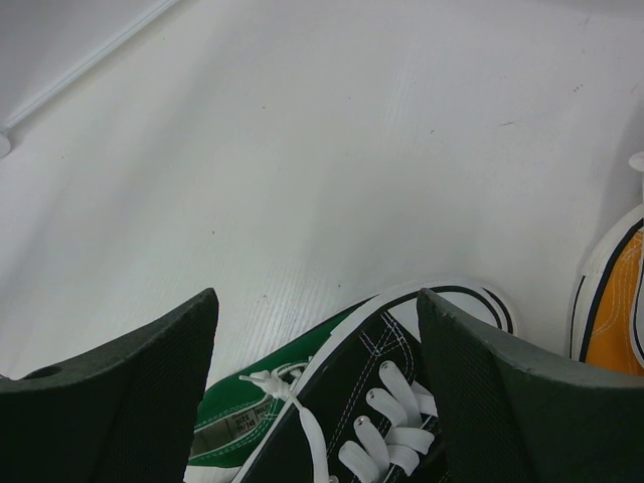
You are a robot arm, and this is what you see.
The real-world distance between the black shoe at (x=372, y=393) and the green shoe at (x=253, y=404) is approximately 106 millimeters.
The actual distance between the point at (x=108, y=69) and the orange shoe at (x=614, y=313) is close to 554 millimeters.
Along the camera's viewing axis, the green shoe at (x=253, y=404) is 277 millimeters out.
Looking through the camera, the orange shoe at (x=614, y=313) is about 252 millimeters away.
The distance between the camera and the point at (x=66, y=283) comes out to 406 millimeters.
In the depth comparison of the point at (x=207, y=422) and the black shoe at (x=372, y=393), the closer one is the black shoe at (x=372, y=393).
